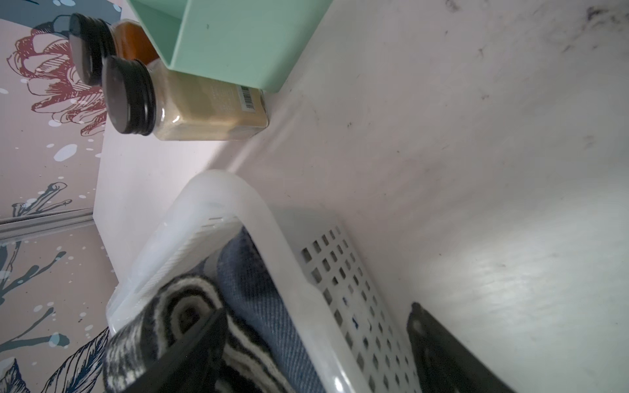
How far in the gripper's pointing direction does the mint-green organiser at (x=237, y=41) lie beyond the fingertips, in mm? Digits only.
99
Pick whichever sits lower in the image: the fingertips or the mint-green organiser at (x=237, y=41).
the fingertips
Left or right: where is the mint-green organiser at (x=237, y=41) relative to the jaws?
left
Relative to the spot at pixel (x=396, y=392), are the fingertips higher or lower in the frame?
higher
